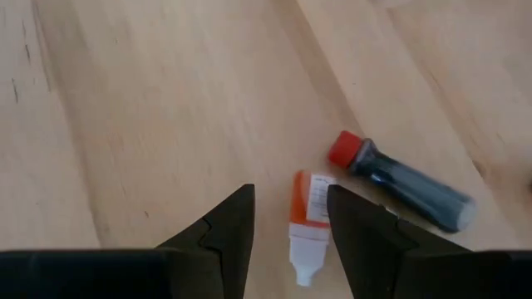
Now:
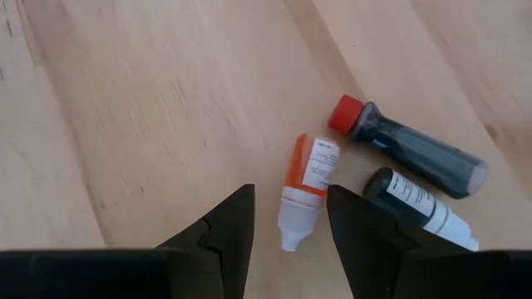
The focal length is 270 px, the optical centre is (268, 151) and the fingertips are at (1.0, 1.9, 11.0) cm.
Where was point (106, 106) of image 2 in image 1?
[116, 132]
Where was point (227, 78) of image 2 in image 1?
[233, 109]
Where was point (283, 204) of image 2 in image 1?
[292, 241]
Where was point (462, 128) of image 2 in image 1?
[453, 165]
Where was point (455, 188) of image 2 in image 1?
[446, 224]
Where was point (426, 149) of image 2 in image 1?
[419, 185]
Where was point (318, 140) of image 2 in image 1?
[316, 176]
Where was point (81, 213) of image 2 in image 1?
[83, 234]
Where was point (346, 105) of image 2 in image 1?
[345, 141]
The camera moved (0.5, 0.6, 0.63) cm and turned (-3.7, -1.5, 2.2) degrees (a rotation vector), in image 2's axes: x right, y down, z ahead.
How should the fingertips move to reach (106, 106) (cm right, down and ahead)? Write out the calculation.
Same point in image 1: (116, 132)
Lens distortion: small
With the camera's turn undone = (116, 132) rotated by (3.7, 1.5, -2.2) degrees = (123, 120)
Parallax in x = 123 − 106 = 17 px
Pixels from centre = 123 − 268 = -145 px
Depth = (focal length × move right − pixels from centre × move ahead) ÷ parallax = (270 × 0.5 − (-145) × 0.63) ÷ 17 = (135 − (-91.35)) ÷ 17 = 226.35 ÷ 17 = 13.3 cm
Right of the camera = (x − centre x) × depth ÷ focal length = (106 − 268) × 13.3 ÷ 270 = -8.0 cm
Down from the camera = (y − centre y) × depth ÷ focal length = (106 − 151) × 13.3 ÷ 270 = -2.2 cm
From the fingertips = (right, down, depth) − fingertips = (-8.0, -2.2, 13.3) − (1.0, 1.9, 11.0) = (-9.0, -4.1, 2.3) cm
Between the fingers? no
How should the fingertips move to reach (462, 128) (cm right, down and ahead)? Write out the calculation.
Same point in image 1: (453, 165)
Lens distortion: small, but there's too little parallax to triangulate reliably
Depth ≈ 12.7 cm
Right of the camera ≈ 9.3 cm
Down from the camera ≈ -1.1 cm
From the fingertips = (right, down, depth) − fingertips = (9.3, -1.1, 12.7) − (1.0, 1.9, 11.0) = (8.3, -3.0, 1.7) cm
Between the fingers? no
